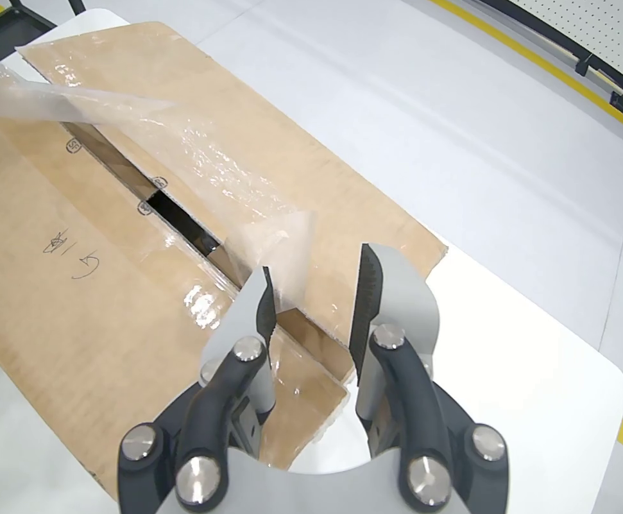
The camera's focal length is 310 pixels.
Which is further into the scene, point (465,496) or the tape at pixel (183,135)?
tape at pixel (183,135)
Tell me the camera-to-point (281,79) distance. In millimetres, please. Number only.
1294
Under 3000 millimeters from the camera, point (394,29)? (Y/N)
Y
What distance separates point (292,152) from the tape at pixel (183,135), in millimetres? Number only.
76
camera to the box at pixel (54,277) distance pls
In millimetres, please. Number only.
179
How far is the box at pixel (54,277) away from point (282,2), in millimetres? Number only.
1801
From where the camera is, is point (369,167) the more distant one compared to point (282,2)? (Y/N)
N
